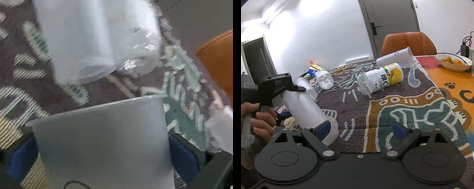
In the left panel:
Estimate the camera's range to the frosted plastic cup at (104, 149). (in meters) 0.115 metres
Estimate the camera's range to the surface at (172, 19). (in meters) 1.738 metres
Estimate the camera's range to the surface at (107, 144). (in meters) 0.114 metres
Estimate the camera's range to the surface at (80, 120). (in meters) 0.113 metres
